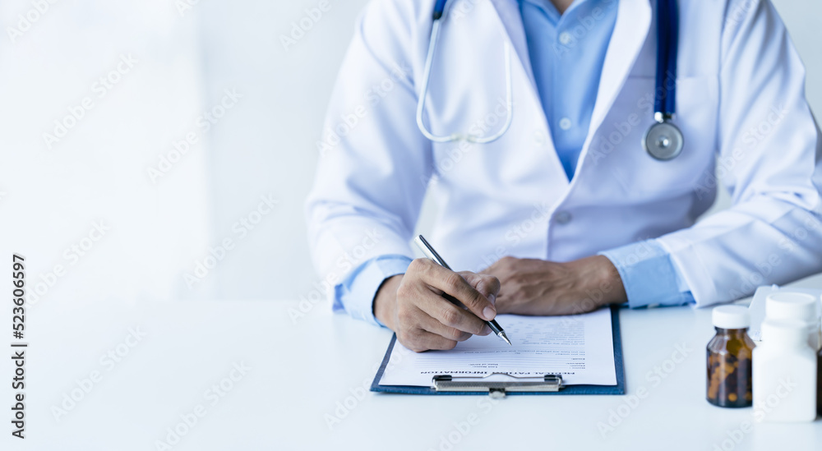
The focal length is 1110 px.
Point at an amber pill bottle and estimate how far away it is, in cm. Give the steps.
Position in the image: (730, 358)
Edges: (729, 407), (731, 306)
Span in the image = √((731 - 729)² + (407 - 306)²) = 101 px
Actual span ≈ 8.5 cm
Depth = focal length × actual span / span in the image = 1110 × 8.5 / 101 = 93.4 cm
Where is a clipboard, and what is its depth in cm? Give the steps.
Position in the image: (514, 384)
Edges: (371, 388), (622, 371)
Span in the image = √((622 - 371)² + (388 - 371)²) = 252 px
Actual span ≈ 22.5 cm
Depth = focal length × actual span / span in the image = 1110 × 22.5 / 252 = 99.1 cm
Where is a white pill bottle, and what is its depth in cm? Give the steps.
Position in the image: (784, 374)
Edges: (783, 319), (785, 421)
Span in the image = √((785 - 783)² + (421 - 319)²) = 102 px
Actual span ≈ 8.2 cm
Depth = focal length × actual span / span in the image = 1110 × 8.2 / 102 = 89.2 cm
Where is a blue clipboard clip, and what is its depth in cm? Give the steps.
Position in the image: (496, 386)
Edges: (432, 383), (562, 386)
Span in the image = √((562 - 432)² + (386 - 383)²) = 130 px
Actual span ≈ 11.6 cm
Depth = focal length × actual span / span in the image = 1110 × 11.6 / 130 = 99.0 cm
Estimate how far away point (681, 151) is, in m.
1.376
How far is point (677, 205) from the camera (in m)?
1.440
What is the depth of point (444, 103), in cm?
142.7
